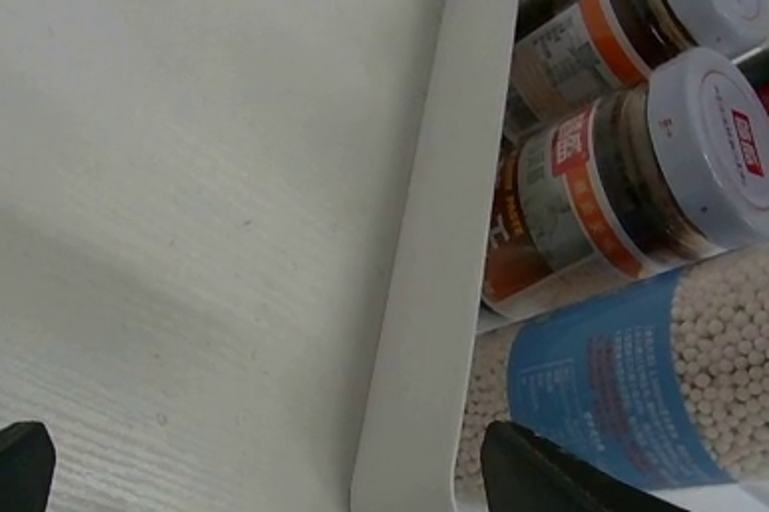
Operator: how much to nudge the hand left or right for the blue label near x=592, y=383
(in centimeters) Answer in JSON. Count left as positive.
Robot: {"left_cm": -8.4}
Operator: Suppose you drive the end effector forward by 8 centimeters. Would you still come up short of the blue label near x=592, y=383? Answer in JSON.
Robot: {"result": false}
